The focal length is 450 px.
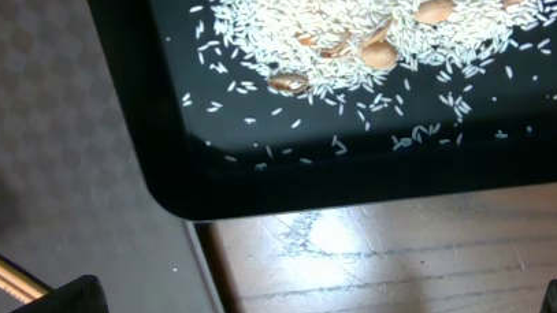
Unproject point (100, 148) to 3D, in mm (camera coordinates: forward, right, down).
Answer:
(272, -104, -5)

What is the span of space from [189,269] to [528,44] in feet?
0.77

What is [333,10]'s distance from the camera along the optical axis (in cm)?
21.6

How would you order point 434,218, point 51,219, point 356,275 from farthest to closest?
point 51,219
point 356,275
point 434,218

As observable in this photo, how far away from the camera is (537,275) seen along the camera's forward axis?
25.3 centimetres

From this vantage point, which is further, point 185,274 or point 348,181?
point 185,274

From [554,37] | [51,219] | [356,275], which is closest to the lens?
[554,37]

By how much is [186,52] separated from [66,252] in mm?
161

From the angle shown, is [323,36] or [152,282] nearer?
[323,36]

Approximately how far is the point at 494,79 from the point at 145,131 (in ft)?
0.58

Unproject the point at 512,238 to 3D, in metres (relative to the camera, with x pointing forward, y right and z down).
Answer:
(0.248, 0.137, 0.048)

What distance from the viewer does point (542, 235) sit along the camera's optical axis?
24.4 cm

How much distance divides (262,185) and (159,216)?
0.07 metres

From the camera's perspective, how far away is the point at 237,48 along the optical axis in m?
0.23

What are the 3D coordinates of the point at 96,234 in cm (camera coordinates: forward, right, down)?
(29.5, -11.6, 5.0)

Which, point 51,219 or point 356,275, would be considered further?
point 51,219

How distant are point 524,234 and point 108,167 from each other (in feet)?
0.82

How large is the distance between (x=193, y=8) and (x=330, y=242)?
0.15 m

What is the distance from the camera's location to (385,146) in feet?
0.79

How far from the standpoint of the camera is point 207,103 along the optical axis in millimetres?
249

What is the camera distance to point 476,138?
22.8 cm

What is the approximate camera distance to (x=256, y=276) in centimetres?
28.8

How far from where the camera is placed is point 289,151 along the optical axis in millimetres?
251
